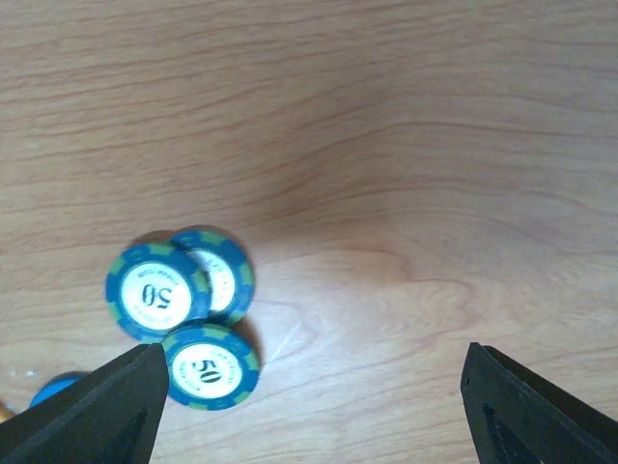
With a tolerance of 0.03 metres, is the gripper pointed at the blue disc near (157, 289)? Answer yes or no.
No.
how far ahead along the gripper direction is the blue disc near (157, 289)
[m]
0.042 metres.
